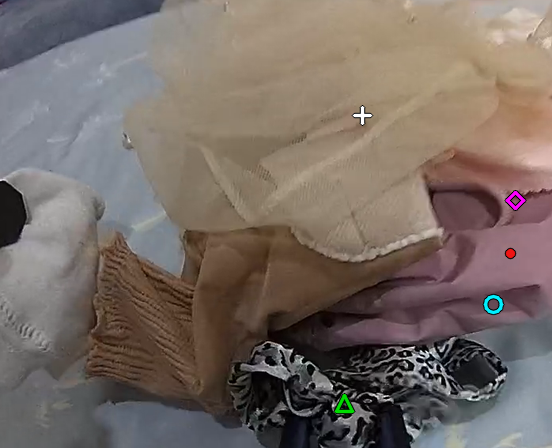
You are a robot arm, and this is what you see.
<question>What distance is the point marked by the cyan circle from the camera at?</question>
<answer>4.7 in, roughly.</answer>
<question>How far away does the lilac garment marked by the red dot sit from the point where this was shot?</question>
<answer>Maybe 4.6 in.</answer>
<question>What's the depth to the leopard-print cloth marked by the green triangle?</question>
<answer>The depth is 4.4 in.</answer>
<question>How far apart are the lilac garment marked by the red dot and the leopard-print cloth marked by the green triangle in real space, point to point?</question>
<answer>Looks like 2.3 in.</answer>
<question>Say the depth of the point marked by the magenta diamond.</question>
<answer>It's about 5.2 in away.</answer>
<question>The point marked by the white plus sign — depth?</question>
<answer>Roughly 4.5 in.</answer>
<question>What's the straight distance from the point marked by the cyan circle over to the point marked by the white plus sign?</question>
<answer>Estimated: 2.4 in.</answer>
